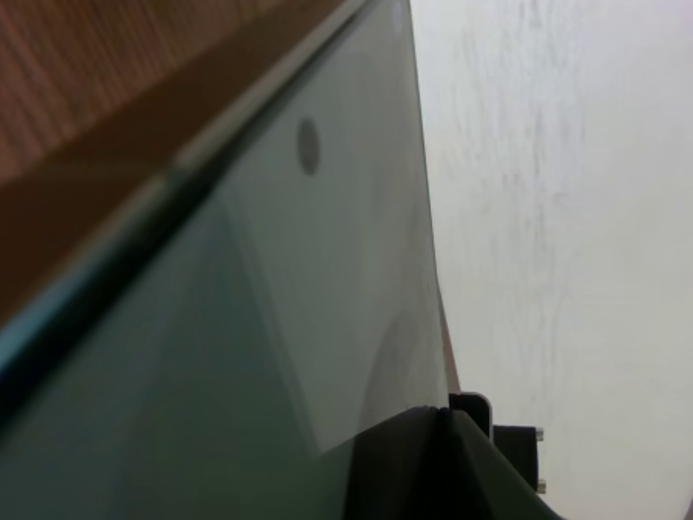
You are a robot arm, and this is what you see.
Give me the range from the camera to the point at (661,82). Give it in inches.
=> about 13.8in
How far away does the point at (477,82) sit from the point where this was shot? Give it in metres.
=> about 0.439m
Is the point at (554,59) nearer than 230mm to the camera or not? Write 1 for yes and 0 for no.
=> 0
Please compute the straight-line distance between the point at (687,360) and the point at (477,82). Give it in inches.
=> about 15.0in
